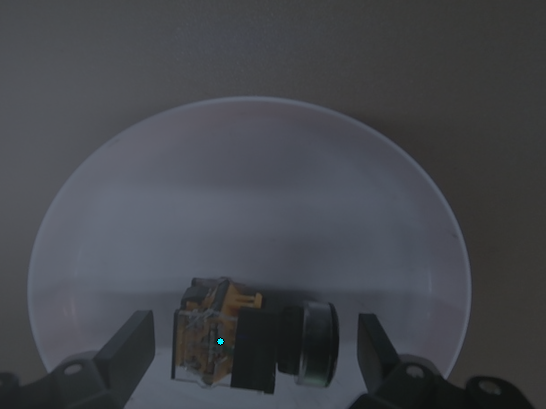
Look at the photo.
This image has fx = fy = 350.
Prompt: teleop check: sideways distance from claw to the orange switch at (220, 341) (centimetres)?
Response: left by 1.4 cm

